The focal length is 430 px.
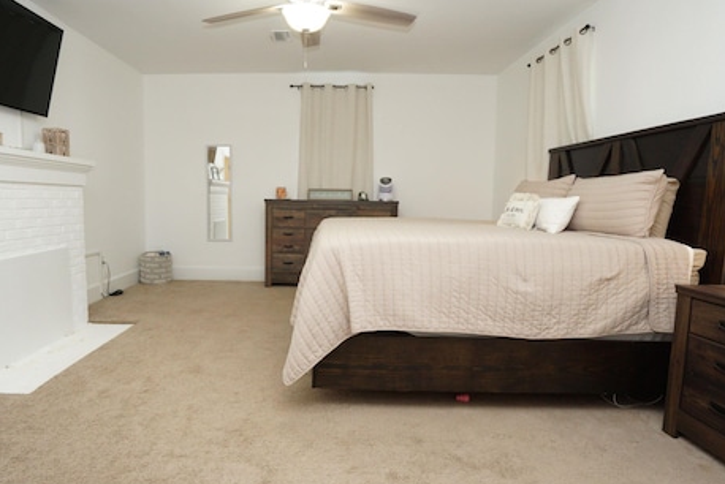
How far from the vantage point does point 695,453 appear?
177 centimetres

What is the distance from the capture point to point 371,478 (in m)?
1.48

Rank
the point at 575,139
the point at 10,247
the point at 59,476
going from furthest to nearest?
the point at 575,139
the point at 10,247
the point at 59,476

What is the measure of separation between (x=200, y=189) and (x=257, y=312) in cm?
218

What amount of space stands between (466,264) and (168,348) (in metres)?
1.93

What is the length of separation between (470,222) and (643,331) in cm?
152

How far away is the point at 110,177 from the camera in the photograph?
417 cm

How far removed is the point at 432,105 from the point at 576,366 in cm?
379

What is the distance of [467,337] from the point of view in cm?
197

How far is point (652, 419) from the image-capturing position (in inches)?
80.2

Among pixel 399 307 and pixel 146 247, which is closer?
pixel 399 307

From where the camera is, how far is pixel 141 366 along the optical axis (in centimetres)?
234

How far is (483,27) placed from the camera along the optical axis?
3.69 meters

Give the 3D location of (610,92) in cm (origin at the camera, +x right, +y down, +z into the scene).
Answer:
(166, -101, 308)

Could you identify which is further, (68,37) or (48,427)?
(68,37)

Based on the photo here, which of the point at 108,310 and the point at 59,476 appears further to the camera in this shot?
the point at 108,310

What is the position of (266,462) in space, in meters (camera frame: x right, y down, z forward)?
(-0.36, 0.81, 1.53)

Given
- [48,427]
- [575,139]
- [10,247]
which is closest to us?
[48,427]

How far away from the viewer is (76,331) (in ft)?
9.54

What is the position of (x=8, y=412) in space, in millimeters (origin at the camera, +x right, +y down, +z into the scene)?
(-1582, 761, 1766)

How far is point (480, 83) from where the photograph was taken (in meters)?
5.13

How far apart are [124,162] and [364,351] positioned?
3.88 metres

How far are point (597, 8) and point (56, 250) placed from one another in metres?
4.14
